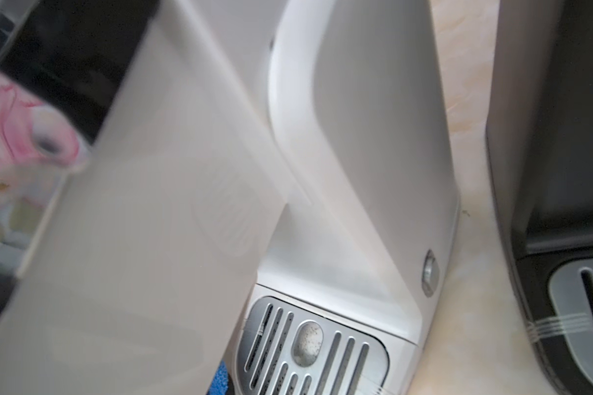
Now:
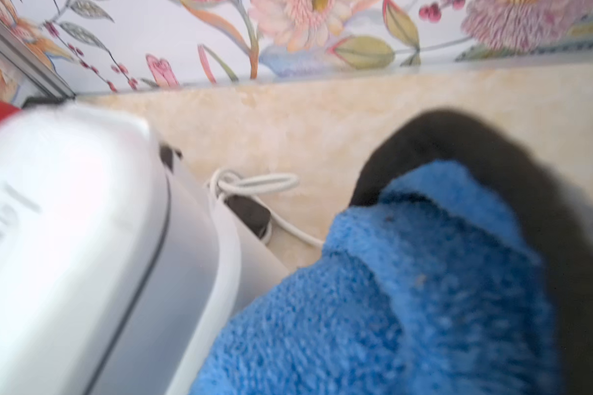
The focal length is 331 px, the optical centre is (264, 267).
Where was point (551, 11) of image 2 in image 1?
out of view
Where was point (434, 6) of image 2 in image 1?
out of view
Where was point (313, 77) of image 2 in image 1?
out of view
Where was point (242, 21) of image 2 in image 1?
out of view
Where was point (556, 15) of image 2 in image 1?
out of view
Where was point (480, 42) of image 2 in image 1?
out of view
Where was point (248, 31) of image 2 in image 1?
out of view
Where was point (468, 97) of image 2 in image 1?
out of view
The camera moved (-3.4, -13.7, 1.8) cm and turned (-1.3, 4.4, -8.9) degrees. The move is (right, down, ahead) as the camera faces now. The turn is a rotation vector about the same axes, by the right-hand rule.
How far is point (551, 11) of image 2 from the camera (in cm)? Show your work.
Match in image 1: out of view, so can't triangulate
Depth by eye ~ 27.6 cm
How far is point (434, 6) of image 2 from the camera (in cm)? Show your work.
Match in image 1: out of view, so can't triangulate
Depth by eye ~ 30.4 cm
